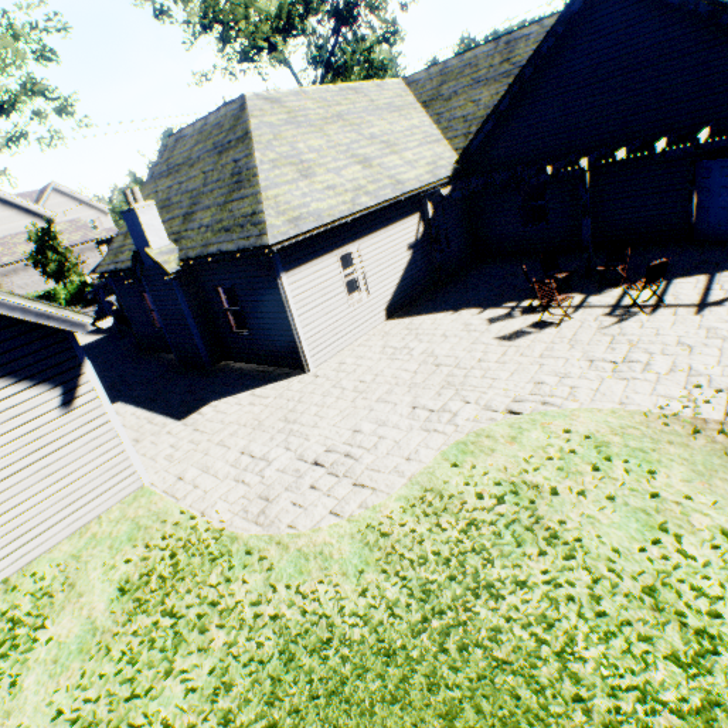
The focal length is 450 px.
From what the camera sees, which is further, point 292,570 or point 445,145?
point 445,145

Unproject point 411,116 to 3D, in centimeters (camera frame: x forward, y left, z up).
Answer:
(1907, -193, 1034)

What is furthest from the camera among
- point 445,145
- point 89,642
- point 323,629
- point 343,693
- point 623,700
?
point 445,145

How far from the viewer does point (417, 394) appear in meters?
9.52

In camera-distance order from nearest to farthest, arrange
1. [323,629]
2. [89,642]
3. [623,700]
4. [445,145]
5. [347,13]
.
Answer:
[623,700] < [323,629] < [89,642] < [445,145] < [347,13]

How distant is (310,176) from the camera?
42.8 feet

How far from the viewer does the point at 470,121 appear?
17983 mm

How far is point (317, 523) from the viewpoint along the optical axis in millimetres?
6654

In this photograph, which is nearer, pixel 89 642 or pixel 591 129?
pixel 89 642

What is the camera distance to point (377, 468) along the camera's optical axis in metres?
7.55

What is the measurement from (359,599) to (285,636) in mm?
919

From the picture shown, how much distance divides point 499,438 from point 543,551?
7.88 feet

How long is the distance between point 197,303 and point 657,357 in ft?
38.6

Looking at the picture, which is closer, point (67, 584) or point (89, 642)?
point (89, 642)

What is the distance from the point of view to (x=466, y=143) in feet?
57.7

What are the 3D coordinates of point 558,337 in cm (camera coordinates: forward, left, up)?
(1041, -429, 59)

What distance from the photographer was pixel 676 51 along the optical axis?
41.5 feet

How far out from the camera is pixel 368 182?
13930 mm

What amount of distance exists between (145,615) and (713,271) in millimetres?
14063

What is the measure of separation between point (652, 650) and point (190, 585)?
208 inches

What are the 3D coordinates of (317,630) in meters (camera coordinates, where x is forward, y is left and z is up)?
(5.08, 0.53, -3.00)

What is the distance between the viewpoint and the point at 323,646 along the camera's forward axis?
4848mm

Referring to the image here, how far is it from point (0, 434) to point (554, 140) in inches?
663
